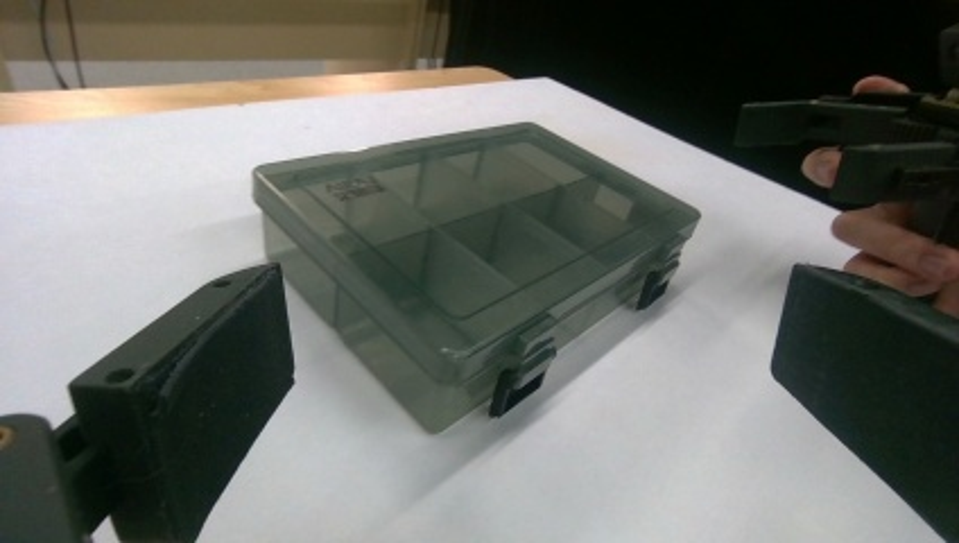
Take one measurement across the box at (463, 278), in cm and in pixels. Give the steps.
Physical span ≈ 18.9 cm
Edges: (310, 304), (683, 243)
Apparent span = √((683 - 310)² + (304 - 243)²) = 378 px
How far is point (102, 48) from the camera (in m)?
1.210
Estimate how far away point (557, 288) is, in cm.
19.4
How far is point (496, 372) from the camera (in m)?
0.176
